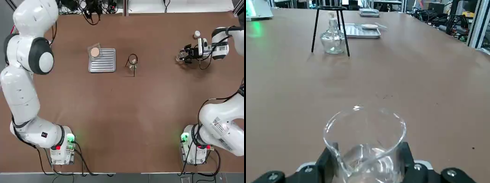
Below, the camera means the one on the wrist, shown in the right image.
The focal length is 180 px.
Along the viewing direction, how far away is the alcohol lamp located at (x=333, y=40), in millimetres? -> Around 507 mm
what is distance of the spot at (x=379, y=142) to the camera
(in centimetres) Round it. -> Around 21 cm
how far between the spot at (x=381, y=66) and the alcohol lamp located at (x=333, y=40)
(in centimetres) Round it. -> Around 16 cm
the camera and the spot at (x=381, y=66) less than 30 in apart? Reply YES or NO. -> YES
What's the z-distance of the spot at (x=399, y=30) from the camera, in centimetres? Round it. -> Around 89 cm
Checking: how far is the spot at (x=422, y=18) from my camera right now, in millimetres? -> Around 1304 mm
